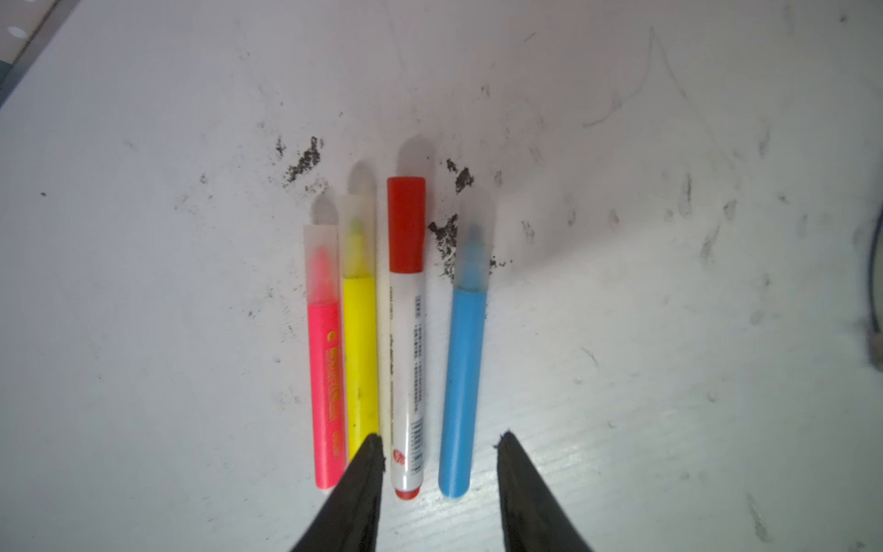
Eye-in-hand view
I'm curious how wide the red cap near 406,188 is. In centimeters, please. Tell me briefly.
Measured across, the red cap near 406,188 comes to 1.6 centimetres.
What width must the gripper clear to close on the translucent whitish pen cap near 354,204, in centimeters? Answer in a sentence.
Side to side, the width of the translucent whitish pen cap near 354,204 is about 1.6 centimetres.
